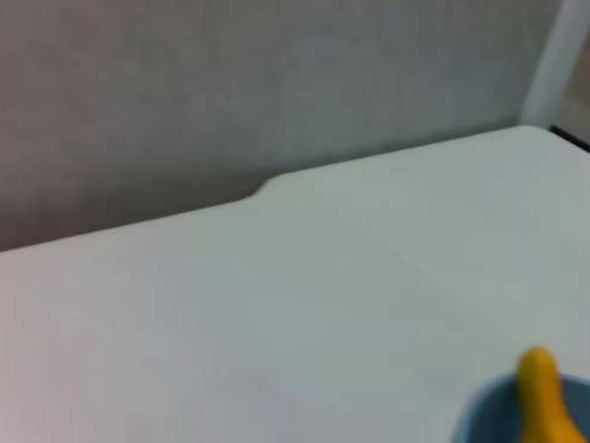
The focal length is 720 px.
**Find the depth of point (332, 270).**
554 millimetres

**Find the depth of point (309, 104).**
661 millimetres

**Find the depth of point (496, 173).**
740 millimetres

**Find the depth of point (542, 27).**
809 millimetres

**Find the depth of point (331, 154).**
716 millimetres

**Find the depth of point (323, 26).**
622 millimetres

